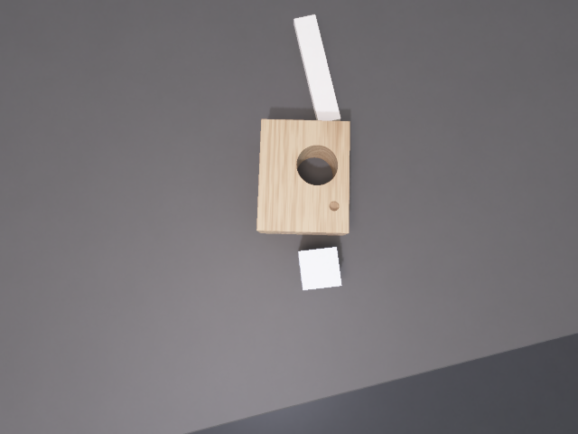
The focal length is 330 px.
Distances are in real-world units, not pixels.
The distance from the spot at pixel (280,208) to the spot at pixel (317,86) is 15.6 centimetres.
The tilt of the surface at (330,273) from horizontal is 0 deg.
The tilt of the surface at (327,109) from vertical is 90 deg.
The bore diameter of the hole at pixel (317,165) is 4.2 centimetres.
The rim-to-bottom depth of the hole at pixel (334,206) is 0.5 centimetres.
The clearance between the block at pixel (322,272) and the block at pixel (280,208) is 1.4 centimetres.
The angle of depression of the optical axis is 83 deg.
